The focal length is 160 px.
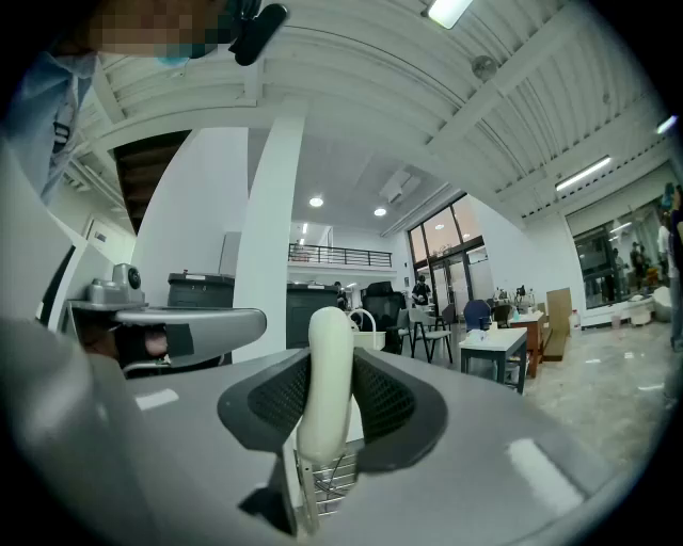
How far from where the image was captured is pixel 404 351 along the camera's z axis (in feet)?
8.048

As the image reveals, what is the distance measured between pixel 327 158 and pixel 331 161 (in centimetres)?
16.5

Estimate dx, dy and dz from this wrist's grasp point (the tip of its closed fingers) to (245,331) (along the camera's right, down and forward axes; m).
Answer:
(-0.062, -0.007, 0.000)

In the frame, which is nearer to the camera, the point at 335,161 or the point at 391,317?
the point at 391,317

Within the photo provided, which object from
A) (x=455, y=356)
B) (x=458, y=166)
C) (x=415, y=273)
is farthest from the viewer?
(x=415, y=273)

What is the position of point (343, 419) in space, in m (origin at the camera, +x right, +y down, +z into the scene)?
(0.003, 0.092, 0.078)

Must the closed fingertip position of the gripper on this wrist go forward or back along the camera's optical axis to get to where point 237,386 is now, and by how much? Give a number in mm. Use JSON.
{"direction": "back", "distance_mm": 58}

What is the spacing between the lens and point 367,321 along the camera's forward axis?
1780 millimetres

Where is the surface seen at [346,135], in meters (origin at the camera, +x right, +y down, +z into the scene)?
(0.074, -1.207, 1.218)

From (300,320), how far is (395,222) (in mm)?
6905

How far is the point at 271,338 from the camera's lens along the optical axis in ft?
1.845

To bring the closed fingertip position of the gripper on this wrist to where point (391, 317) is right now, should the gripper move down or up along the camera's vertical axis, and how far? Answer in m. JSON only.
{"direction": "down", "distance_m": 0.461}

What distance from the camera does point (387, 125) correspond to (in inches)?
48.01

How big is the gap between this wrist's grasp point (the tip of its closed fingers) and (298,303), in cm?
104.4

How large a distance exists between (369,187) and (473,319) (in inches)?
192.99

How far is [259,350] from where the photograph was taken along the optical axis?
1.768 ft

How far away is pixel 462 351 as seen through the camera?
1037 millimetres

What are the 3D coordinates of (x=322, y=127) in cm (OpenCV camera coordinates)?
(-13.2, -122.4, 112.6)

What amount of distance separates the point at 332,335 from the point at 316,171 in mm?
5473

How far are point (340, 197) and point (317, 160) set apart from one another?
167.2cm

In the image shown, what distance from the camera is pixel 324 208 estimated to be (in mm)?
6137

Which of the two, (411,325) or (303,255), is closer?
(411,325)

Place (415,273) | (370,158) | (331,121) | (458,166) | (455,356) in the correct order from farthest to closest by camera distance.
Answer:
1. (415,273)
2. (370,158)
3. (455,356)
4. (458,166)
5. (331,121)

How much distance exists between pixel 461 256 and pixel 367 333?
4.935 metres

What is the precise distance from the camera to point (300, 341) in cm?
103.5

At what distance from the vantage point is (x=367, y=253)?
7.059 m

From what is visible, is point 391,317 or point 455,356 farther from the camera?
point 455,356
